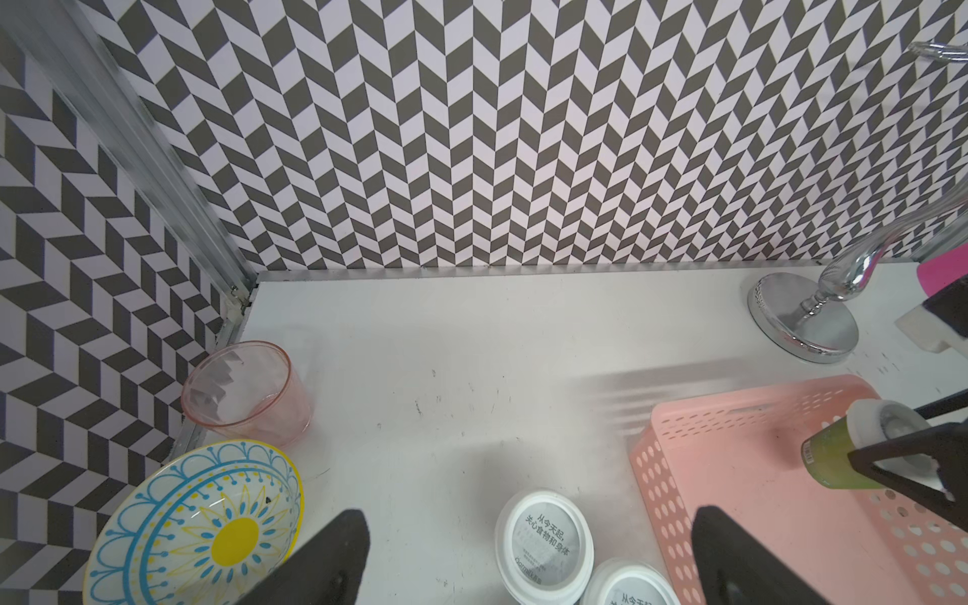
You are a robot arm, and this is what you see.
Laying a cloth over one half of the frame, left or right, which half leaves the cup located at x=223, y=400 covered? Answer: left
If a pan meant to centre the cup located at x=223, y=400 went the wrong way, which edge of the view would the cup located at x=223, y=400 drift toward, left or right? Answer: left
